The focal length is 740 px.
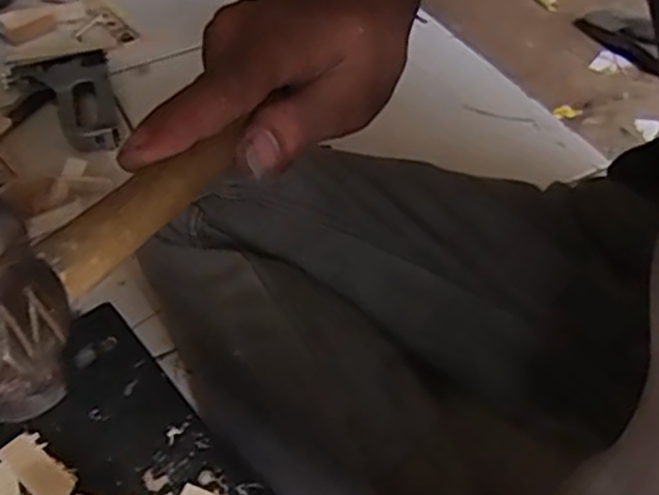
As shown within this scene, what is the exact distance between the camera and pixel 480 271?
1.653 ft

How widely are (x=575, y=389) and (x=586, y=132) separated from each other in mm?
535

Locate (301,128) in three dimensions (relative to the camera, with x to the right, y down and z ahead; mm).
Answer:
(-10, -44, 273)

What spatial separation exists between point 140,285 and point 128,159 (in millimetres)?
433

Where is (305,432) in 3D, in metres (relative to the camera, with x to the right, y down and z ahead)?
(-0.015, 0.112, 0.450)

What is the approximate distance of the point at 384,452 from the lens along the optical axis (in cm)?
43.5

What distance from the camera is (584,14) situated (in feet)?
3.75

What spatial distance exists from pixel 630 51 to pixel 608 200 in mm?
632

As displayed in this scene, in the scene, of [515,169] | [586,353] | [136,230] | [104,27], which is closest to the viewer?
[136,230]

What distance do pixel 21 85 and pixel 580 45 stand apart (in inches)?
29.80

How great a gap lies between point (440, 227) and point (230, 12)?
0.27m

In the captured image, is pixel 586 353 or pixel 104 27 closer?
pixel 586 353

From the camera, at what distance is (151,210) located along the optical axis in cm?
20.6

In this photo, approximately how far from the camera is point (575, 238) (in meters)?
0.50

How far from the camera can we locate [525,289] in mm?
494

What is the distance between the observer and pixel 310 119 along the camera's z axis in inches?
10.88

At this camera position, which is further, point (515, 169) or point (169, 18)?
point (169, 18)

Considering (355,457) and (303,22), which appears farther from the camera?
(355,457)

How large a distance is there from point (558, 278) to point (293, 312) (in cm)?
17.6

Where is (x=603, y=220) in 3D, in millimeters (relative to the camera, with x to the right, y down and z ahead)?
(179, -18, 498)

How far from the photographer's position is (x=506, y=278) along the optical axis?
500 millimetres

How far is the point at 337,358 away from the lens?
0.49 meters

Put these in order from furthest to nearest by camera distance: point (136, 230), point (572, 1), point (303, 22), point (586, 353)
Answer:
1. point (572, 1)
2. point (586, 353)
3. point (303, 22)
4. point (136, 230)
